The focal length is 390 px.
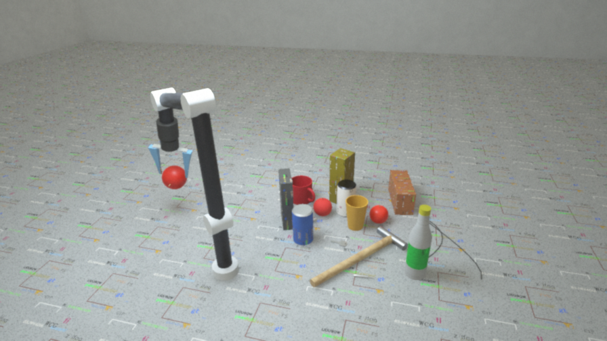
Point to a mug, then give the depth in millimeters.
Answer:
[303, 192], 1437 millimeters

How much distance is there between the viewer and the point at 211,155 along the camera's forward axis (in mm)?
962

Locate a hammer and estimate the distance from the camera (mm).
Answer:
(360, 256), 1182 mm

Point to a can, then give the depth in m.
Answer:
(302, 224), 1.218 m

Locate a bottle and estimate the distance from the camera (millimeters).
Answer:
(419,245), 1062 millimeters

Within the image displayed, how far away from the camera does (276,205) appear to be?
1467 millimetres

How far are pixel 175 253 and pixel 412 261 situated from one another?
2.376 ft

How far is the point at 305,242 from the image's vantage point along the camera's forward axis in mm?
1253

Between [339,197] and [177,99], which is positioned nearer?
[177,99]

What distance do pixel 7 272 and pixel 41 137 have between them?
43.73 inches

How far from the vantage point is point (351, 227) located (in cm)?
132.0

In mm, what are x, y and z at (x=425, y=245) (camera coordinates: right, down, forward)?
(329, 205, 1060)

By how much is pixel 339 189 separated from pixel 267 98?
4.454 feet

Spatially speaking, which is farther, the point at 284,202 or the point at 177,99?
the point at 284,202

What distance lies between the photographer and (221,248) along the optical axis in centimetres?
109.2

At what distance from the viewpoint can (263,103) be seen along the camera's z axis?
2.453 meters

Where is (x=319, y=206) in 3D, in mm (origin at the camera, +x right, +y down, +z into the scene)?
(56, 124, 1367)

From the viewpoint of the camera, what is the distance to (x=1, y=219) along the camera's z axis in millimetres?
1421

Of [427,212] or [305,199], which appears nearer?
[427,212]

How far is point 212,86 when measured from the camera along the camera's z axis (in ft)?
9.183

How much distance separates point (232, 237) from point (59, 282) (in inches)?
20.08
